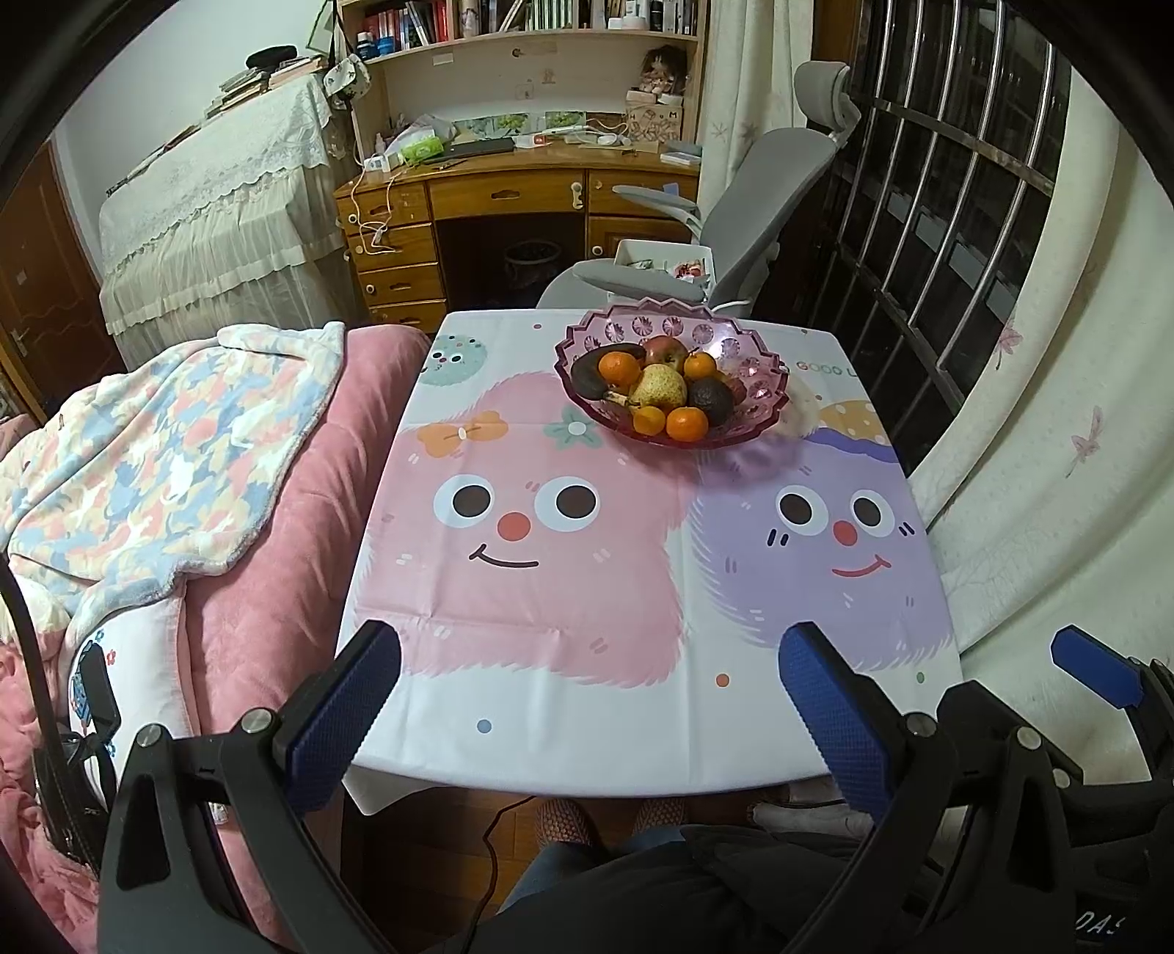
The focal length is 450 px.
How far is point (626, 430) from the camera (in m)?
0.44
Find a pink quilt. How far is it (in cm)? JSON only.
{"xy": [257, 573], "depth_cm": 54.5}
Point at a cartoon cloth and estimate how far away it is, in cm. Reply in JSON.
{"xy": [558, 588], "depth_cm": 41.8}
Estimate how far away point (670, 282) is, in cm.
71.2
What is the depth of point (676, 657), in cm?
37.9
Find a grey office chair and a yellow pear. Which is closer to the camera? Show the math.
Grey office chair: at (742, 213), depth ≈ 75.8 cm
Yellow pear: at (659, 386), depth ≈ 47.0 cm
Comparison: 47.0 < 75.8
Closer: yellow pear
